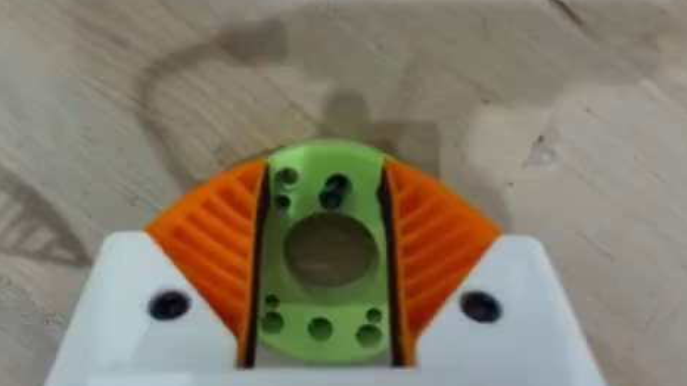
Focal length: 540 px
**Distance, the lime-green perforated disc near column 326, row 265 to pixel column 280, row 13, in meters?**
~0.10 m

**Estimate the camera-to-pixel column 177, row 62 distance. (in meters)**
~0.21 m

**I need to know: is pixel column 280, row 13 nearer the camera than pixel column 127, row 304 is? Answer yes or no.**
no

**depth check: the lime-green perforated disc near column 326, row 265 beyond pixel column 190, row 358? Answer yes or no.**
yes

